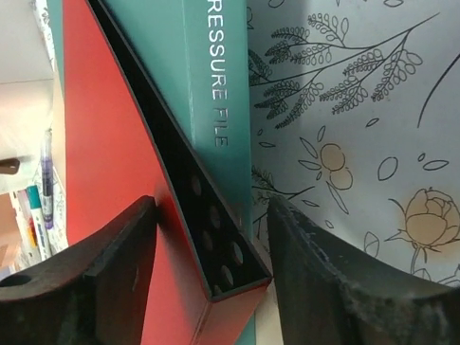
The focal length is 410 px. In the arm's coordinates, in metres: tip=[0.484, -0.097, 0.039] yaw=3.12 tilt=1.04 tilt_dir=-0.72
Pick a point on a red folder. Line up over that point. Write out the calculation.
Red folder: at (133, 158)
Where the gripper would land: (214, 204)
Offset right in the image ≈ -0.035 m
Offset up in the image ≈ 0.012 m
Image right, in the arm's axes = (cos(yaw), sin(yaw)) = (cos(3.12), sin(3.12)) = (-1.000, 0.022)
Image up, in the arm's axes = (-sin(yaw), cos(yaw)) = (-0.022, -1.000)
Move = offset right × image right + offset up × image up = -0.035 × (-1.000, 0.022) + 0.012 × (-0.022, -1.000) = (0.035, -0.013) m
Target = tip + move = (0.484, -0.097) + (0.035, -0.013) = (0.519, -0.110) m
Distance to move = √(0.035² + (-0.013)²) = 0.037 m
Lined up before moving (within 0.02 m)? 0.037 ≥ 0.02, so no
